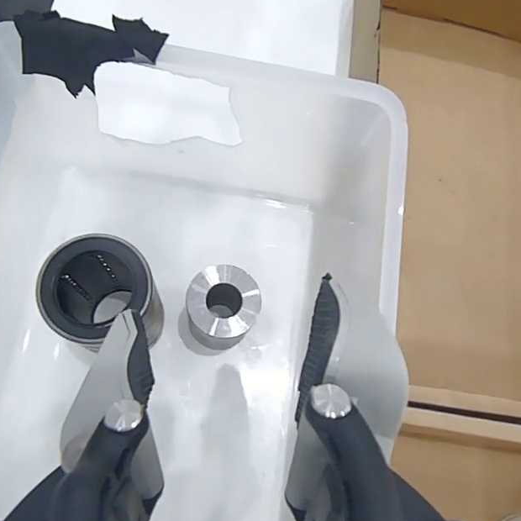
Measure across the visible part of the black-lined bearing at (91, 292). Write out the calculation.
Actual size ≈ 5.2 cm
Opposite edges: (36, 297), (155, 287)
Apparent size = sqrt((155 - 36)^2 + (297 - 287)^2) = 119 px
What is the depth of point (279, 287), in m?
0.26
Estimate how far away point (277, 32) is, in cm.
30.5
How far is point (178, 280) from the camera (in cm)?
25.6
